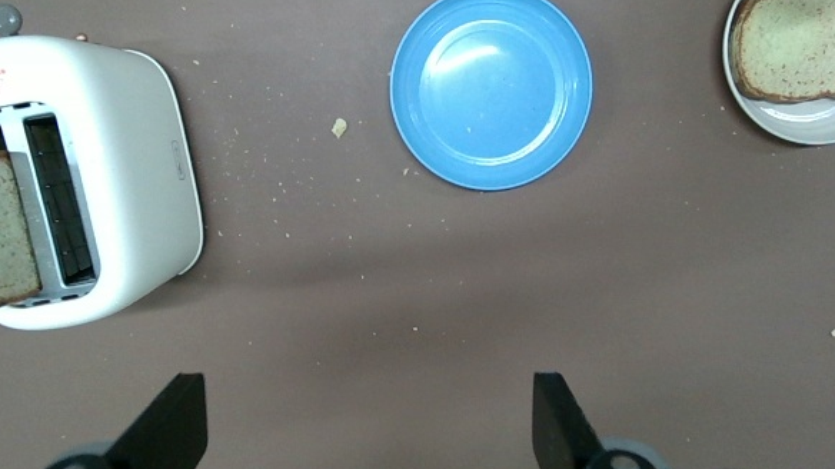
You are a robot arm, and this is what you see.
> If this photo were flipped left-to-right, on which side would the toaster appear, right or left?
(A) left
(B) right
B
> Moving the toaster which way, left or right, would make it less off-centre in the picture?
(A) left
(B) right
B
